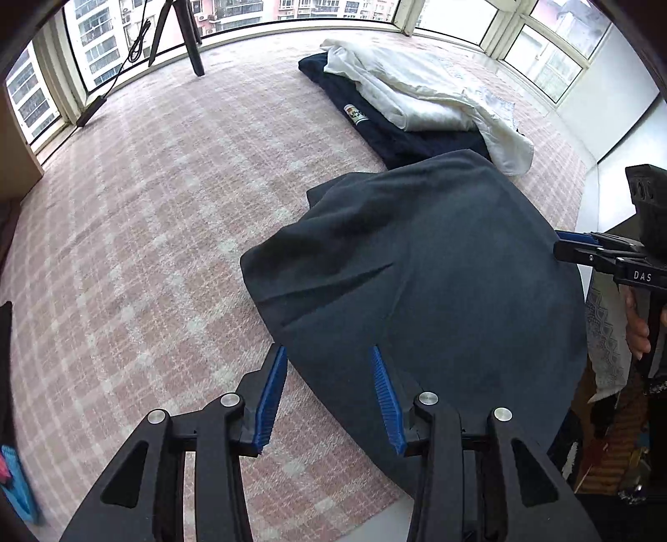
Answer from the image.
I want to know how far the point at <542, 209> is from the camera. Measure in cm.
27.1
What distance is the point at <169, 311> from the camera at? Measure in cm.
15.7
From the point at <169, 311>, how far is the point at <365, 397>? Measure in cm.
14.6
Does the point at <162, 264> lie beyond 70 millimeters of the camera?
yes
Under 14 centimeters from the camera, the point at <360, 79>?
no
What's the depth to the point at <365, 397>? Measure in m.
0.147
